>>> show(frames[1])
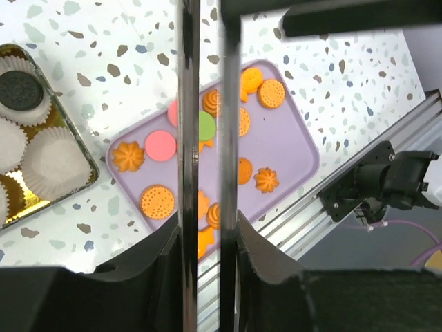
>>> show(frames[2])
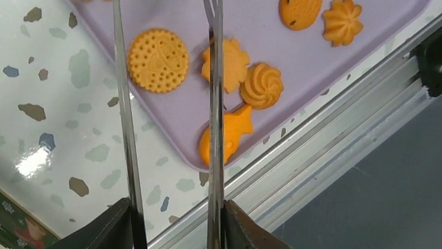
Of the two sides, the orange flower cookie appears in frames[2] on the right.
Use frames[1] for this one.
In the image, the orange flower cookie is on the left.
